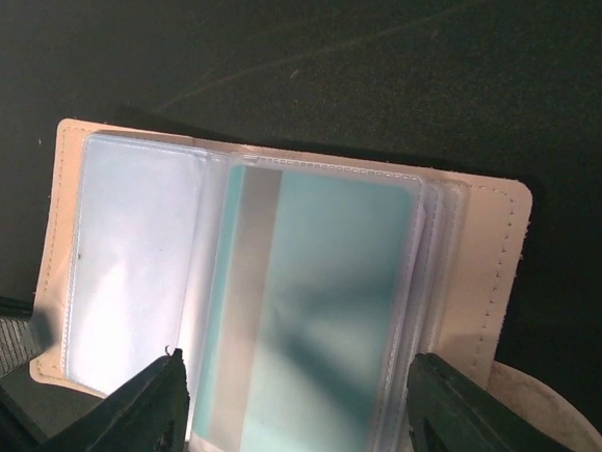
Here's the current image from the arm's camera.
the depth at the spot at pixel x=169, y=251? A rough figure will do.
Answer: roughly 13 cm
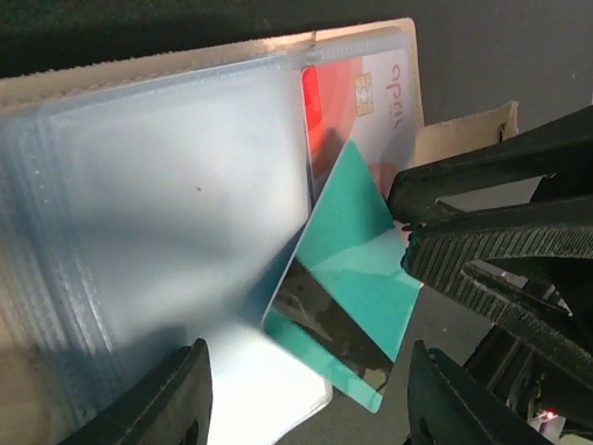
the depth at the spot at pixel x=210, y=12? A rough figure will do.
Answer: roughly 9 cm
